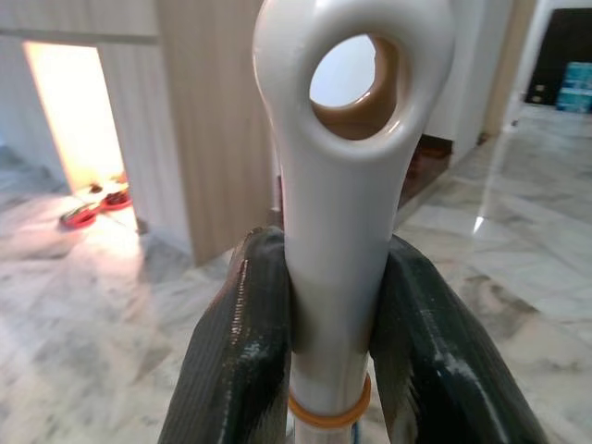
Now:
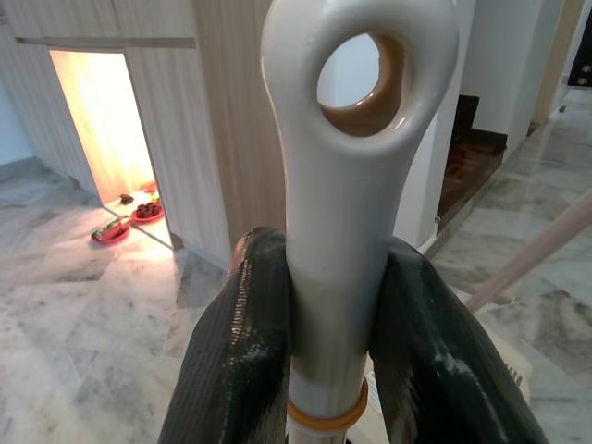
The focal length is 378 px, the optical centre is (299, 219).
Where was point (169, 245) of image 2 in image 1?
[135, 230]
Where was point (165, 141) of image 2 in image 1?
[131, 130]
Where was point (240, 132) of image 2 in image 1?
[198, 123]
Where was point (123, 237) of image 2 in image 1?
[90, 222]
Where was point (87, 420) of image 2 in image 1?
[45, 375]
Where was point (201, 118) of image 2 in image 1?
[162, 109]
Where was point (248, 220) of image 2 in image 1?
[206, 204]
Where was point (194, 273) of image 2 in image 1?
[156, 254]
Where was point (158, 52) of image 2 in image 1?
[126, 47]
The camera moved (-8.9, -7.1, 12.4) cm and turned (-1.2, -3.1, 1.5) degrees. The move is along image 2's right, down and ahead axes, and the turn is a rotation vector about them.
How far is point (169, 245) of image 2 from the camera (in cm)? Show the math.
Match in image 1: (135, 230)
Lens distortion: small
Without the rotation = (135, 230) rotated by (1.2, 3.1, -1.5) degrees = (159, 226)
Disparity in y = 226 − 245 = -19 px
Pixels from centre = 226 − 219 = 7 px
Depth = (focal length × move down − pixels from centre × move ahead) ÷ disparity = (378 × (-7.1) − 7 × 12.4) ÷ (-19) = (-2683.8 − 86.8) ÷ (-19) = -2770.6 ÷ (-19) = 145.8 cm
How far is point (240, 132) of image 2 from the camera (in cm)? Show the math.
Match in image 1: (198, 123)
Lens distortion: small
Without the rotation = (198, 123) rotated by (1.2, 3.1, -1.5) degrees = (217, 118)
Disparity in x = 217 − 240 = -23 px
Pixels from centre = 217 − 299 = -82 px
Depth = (focal length × move right − pixels from centre × move ahead) ÷ disparity = (378 × (-8.9) − (-82) × 12.4) ÷ (-23) = (-3364.2 − (-1016.8)) ÷ (-23) = -2347.4 ÷ (-23) = 102.1 cm
